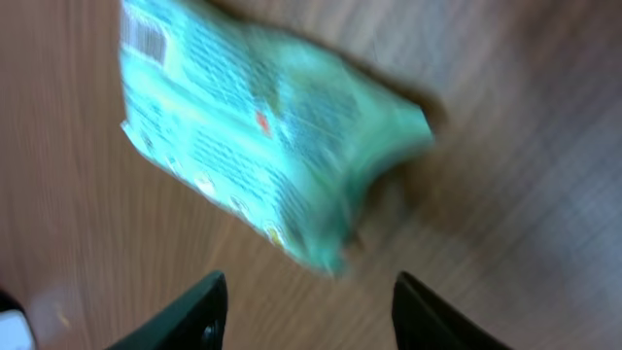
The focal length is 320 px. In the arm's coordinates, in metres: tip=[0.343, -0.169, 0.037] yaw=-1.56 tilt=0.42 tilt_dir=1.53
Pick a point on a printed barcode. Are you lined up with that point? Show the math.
Printed barcode: at (143, 37)
Going straight down, the gripper lands at: (351, 217)
Gap right in the image ≈ -0.086 m
Gap up in the image ≈ 0.069 m
Image right, in the arm's axes = (cos(yaw), sin(yaw)) = (cos(-1.56), sin(-1.56)) = (0.011, -1.000)
Image up, in the arm's axes = (-sin(yaw), cos(yaw)) = (1.000, 0.011)
Move = gap right × image right + gap up × image up = -0.086 × (0.011, -1.000) + 0.069 × (1.000, 0.011) = (0.068, 0.087) m
Target = tip + move = (0.343, -0.169) + (0.068, 0.087) = (0.411, -0.082) m
Distance to move = √(0.068² + 0.087²) = 0.110 m
Lined up (within 0.02 m)? 0.110 ≥ 0.02, so no
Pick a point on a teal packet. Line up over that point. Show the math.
Teal packet: at (264, 122)
Going straight down, the gripper lands at: (351, 217)
Gap right in the image ≈ -0.029 m
Gap up in the image ≈ 0.041 m
Image right, in the arm's axes = (cos(yaw), sin(yaw)) = (cos(-1.56), sin(-1.56)) = (0.011, -1.000)
Image up, in the arm's axes = (-sin(yaw), cos(yaw)) = (1.000, 0.011)
Move = gap right × image right + gap up × image up = -0.029 × (0.011, -1.000) + 0.041 × (1.000, 0.011) = (0.041, 0.029) m
Target = tip + move = (0.343, -0.169) + (0.041, 0.029) = (0.384, -0.140) m
Distance to move = √(0.041² + 0.029²) = 0.050 m
Lined up to begin with (within 0.02 m)? 0.050 ≥ 0.02, so no
